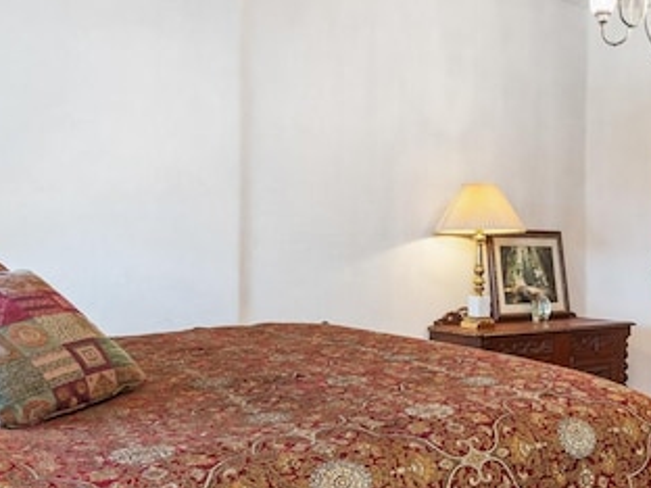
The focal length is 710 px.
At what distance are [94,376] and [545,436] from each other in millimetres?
864

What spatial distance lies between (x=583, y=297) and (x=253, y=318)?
2362 mm

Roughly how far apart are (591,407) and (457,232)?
2.54 metres

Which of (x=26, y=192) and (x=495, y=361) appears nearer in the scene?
(x=495, y=361)

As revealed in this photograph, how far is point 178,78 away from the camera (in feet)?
10.6

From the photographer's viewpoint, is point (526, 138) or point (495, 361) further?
point (526, 138)

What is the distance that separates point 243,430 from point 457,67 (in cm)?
337

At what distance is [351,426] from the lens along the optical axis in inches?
44.9

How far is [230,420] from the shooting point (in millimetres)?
1225

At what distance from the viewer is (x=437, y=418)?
46.7 inches

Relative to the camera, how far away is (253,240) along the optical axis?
11.3 feet

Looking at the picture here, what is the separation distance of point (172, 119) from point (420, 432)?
2.40 meters

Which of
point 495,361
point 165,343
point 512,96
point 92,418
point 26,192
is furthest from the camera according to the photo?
point 512,96

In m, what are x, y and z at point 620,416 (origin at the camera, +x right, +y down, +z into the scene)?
(0.57, 0.33, 1.28)

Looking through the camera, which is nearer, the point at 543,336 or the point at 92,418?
the point at 92,418

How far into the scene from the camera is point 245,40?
3439mm

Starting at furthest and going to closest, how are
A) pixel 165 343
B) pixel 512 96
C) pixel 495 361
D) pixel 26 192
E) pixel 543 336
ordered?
pixel 512 96
pixel 543 336
pixel 26 192
pixel 165 343
pixel 495 361

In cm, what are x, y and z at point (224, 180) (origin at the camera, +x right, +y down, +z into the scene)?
(-45, -29, 333)

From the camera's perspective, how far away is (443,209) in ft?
13.2

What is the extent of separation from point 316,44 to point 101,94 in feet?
3.66

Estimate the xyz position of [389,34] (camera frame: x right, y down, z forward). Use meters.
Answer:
(0.36, -1.14, 3.87)

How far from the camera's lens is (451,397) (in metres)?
1.31

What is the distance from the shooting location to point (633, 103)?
454 cm
